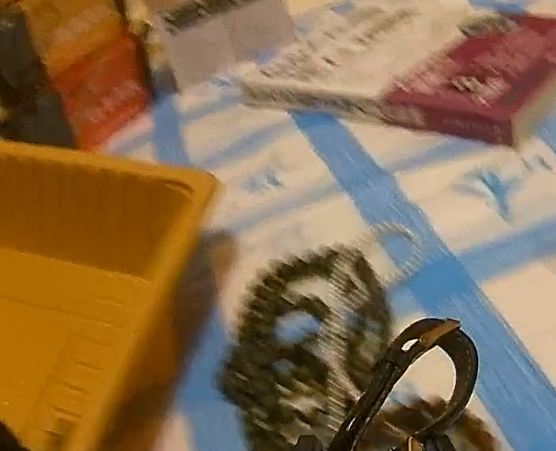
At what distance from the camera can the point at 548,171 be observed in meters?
0.319

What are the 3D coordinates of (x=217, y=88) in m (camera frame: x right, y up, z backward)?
(-0.064, 0.141, -0.604)

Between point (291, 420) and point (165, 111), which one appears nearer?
point (291, 420)

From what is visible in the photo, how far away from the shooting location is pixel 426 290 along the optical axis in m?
0.275

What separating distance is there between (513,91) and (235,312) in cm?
23.0

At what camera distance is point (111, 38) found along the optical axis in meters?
0.591

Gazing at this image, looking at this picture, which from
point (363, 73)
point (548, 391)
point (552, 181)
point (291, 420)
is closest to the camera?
point (548, 391)

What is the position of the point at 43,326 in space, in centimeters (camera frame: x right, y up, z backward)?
(-13.6, -5.4, -32.5)

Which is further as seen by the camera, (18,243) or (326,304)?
(18,243)

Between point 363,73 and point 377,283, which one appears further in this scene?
point 363,73

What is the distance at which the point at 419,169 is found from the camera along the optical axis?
0.362m

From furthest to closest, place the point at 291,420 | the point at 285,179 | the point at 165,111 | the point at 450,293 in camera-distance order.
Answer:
the point at 165,111 → the point at 285,179 → the point at 450,293 → the point at 291,420

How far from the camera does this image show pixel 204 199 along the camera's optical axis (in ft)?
1.030

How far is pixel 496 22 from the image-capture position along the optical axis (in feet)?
1.588

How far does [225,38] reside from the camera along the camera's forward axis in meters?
0.614

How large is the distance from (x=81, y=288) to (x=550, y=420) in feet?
0.883

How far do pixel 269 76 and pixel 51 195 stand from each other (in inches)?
9.38

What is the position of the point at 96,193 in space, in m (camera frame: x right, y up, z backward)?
(-0.108, 0.021, -0.347)

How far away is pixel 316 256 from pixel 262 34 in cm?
38.3

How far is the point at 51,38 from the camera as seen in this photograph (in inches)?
21.01

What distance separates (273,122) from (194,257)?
16.7 cm

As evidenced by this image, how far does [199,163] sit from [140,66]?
0.707 feet

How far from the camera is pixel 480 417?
0.688 ft
